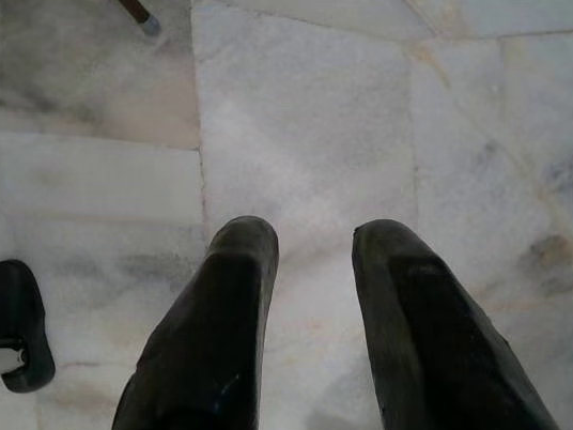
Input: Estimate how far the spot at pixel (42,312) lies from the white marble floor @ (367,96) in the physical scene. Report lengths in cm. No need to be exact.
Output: 60 cm or so.
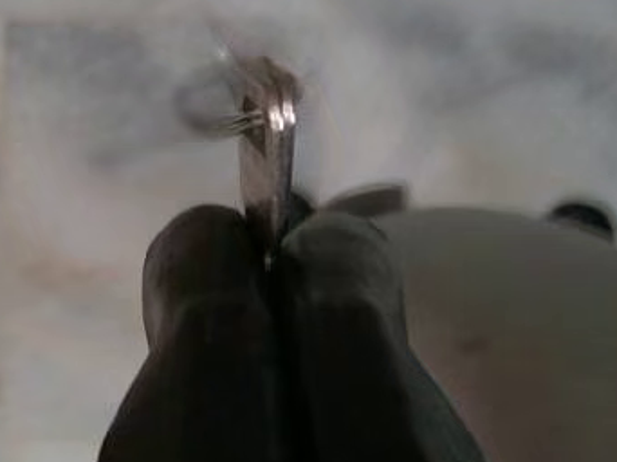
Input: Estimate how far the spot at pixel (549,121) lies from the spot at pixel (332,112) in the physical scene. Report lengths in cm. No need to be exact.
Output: 19 cm or so.
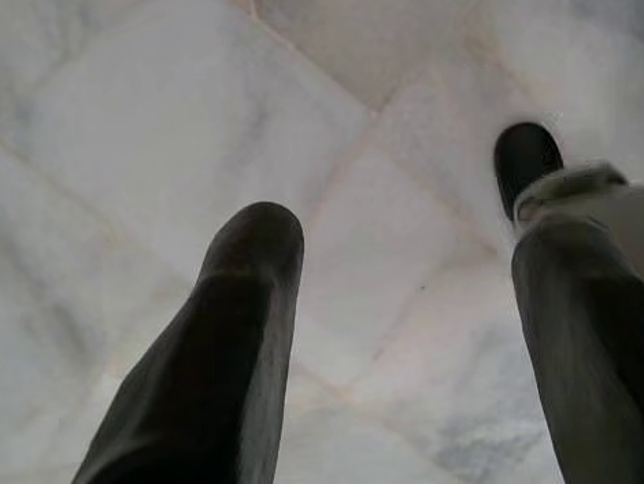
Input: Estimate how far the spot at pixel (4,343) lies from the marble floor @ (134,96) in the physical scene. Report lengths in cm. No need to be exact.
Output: 36 cm or so.
